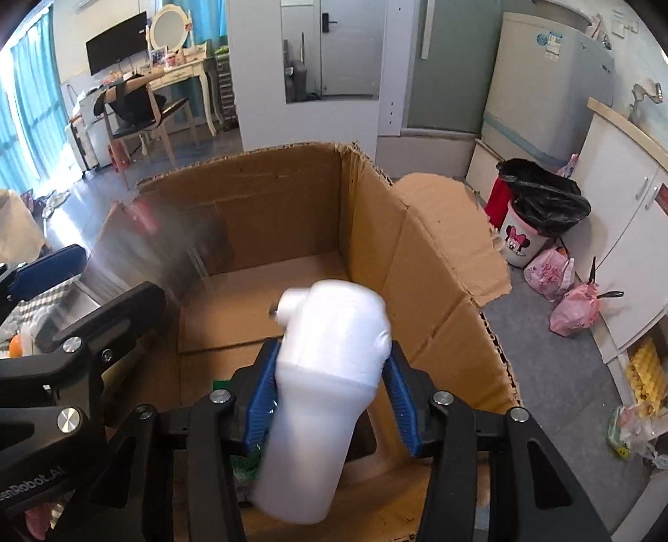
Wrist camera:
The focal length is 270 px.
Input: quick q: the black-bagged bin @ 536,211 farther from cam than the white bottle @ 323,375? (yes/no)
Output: yes
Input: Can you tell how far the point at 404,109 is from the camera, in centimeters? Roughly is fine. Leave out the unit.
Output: 106
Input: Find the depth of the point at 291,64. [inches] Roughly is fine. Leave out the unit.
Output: 32
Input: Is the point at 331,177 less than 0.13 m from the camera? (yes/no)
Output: no
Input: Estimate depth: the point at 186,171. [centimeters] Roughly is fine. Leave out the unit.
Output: 21
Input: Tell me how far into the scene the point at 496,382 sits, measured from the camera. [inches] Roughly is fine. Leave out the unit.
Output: 4
